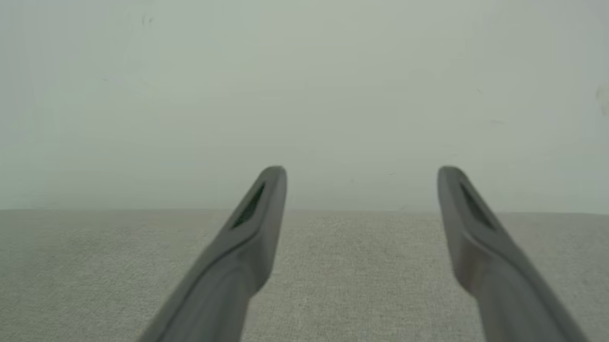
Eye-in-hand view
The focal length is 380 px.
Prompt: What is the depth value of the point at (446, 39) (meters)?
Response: Approximately 0.530 meters.

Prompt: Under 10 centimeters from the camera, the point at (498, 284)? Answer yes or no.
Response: Yes.

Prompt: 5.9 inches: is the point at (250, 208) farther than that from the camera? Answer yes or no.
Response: No.

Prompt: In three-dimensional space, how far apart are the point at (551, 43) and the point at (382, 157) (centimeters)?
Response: Approximately 30.4 centimeters.

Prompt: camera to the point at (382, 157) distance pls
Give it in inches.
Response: Approximately 24.7 inches.

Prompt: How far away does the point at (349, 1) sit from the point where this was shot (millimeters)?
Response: Approximately 545 millimeters.

